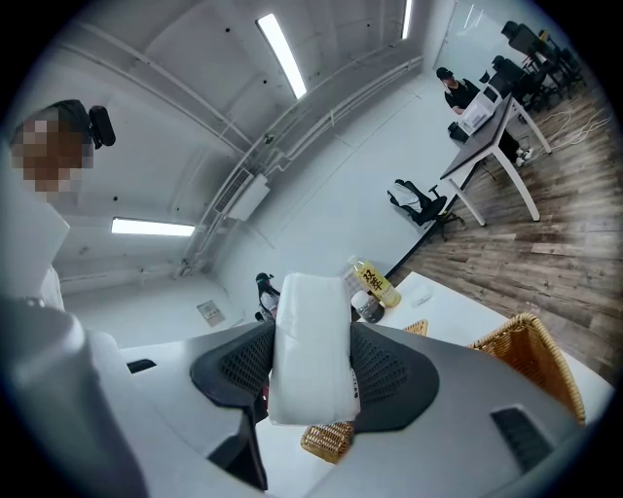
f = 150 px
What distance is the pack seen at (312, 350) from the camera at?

~0.09 metres

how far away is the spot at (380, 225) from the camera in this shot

~2.47 metres

